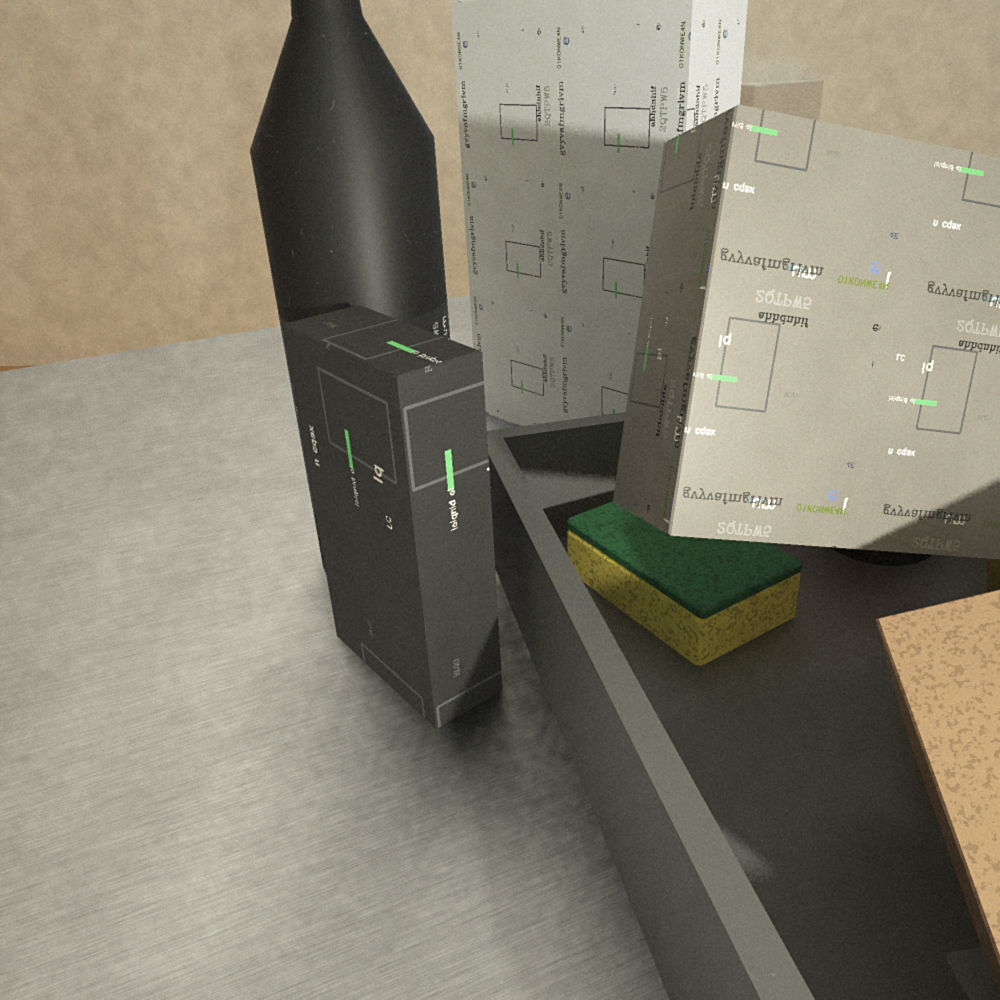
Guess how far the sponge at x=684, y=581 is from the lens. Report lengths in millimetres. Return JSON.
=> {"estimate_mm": 419}
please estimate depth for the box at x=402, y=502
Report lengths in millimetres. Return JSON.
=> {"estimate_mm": 340}
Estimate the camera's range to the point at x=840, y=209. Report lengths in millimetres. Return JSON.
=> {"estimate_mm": 305}
